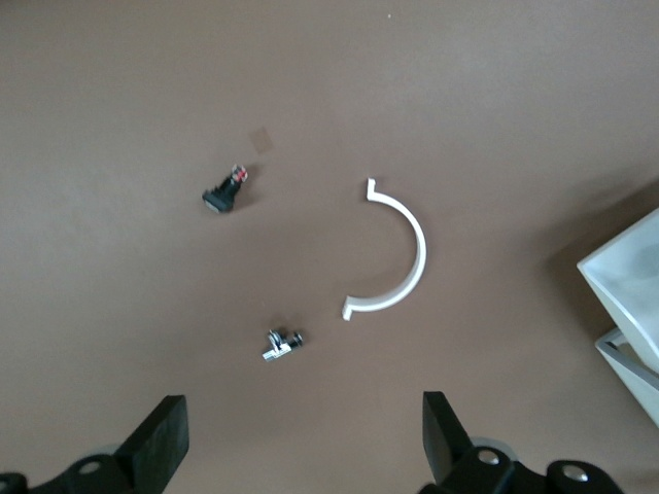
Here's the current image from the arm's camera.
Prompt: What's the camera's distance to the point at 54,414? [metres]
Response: 0.620 metres

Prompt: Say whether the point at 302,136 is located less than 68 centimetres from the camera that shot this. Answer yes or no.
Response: Yes

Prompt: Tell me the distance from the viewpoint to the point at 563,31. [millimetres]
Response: 474 millimetres

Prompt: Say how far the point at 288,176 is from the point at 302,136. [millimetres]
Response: 54 millimetres

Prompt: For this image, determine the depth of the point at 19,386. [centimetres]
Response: 60.9 centimetres

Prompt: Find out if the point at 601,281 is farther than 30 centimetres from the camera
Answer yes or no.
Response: Yes

